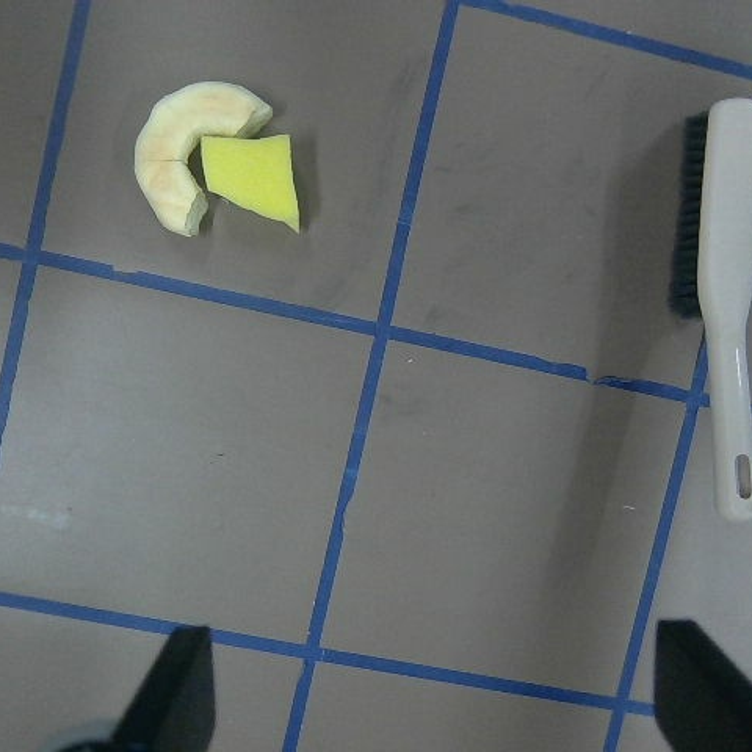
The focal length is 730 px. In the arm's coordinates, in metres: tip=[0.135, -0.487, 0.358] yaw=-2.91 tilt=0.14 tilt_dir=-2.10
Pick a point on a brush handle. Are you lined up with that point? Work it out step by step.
Brush handle: at (737, 121)
Spot straight below the gripper: (350, 459)
Gap right in the image ≈ 0.255 m
Gap up in the image ≈ 0.220 m
Image right, in the arm's axes = (cos(yaw), sin(yaw)) = (cos(-2.91), sin(-2.91)) = (-0.973, -0.230)
Image up, in the arm's axes = (-sin(yaw), cos(yaw)) = (0.230, -0.973)
Move = gap right × image right + gap up × image up = 0.255 × (-0.973, -0.230) + 0.220 × (0.230, -0.973) = (-0.198, -0.273) m
Goal = tip + move = (0.135, -0.487) + (-0.198, -0.273) = (-0.063, -0.760) m
Length of the move = √((-0.198)² + (-0.273)²) = 0.337 m
Lined up (within 0.02 m)? 0.337 ≥ 0.02, so no
